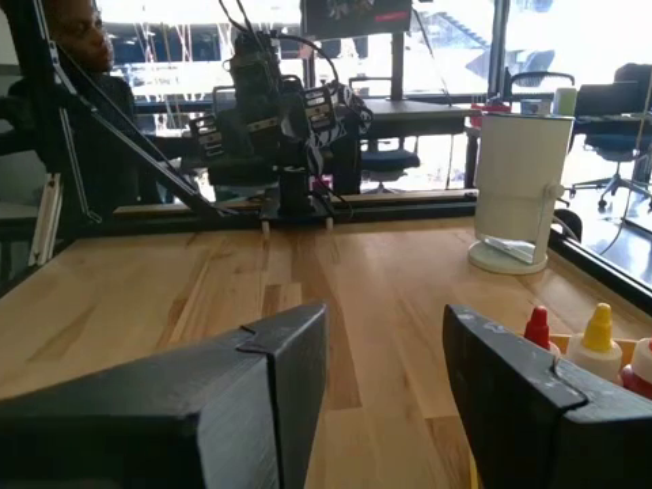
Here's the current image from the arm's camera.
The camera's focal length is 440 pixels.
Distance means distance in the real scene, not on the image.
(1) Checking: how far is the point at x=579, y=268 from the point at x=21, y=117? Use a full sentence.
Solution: From the point at x=579, y=268 to the point at x=21, y=117 it is 32.8 in.
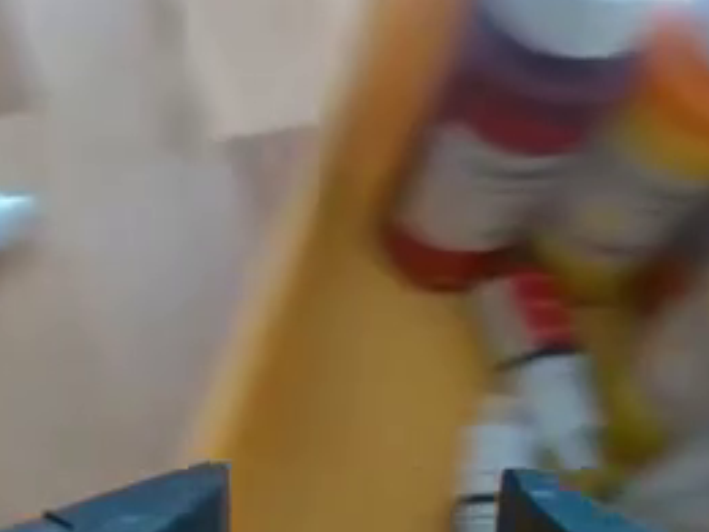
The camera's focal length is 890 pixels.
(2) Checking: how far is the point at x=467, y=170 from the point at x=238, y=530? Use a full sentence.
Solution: From the point at x=467, y=170 to the point at x=238, y=530 it is 3.5 in.
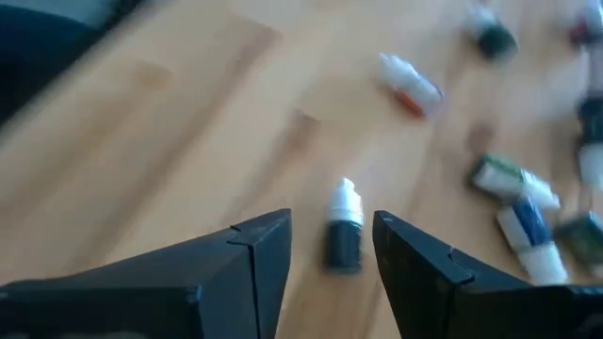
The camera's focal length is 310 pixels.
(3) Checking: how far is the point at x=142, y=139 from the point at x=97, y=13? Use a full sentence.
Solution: From the point at x=142, y=139 to the point at x=97, y=13 it is 4.5 in.
